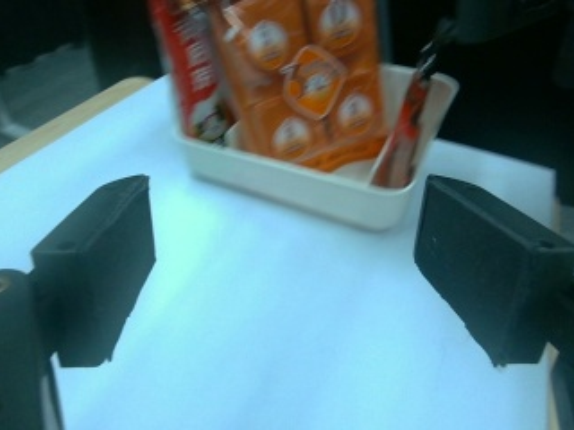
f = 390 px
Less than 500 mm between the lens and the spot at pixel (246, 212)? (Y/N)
Y
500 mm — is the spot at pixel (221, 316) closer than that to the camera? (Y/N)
Y
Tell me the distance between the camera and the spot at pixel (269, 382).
249 mm
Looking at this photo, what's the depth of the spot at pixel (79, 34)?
2289 mm
